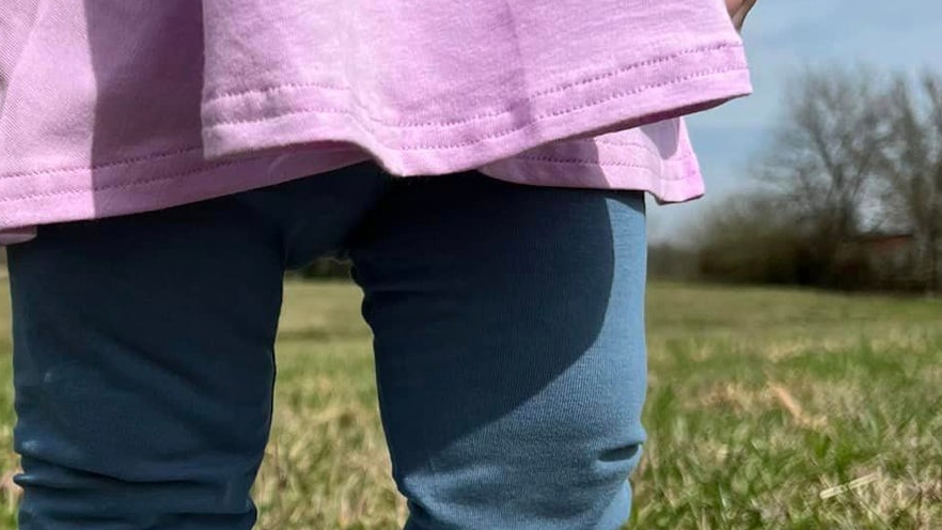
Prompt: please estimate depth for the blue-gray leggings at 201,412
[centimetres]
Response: roughly 51.6 centimetres

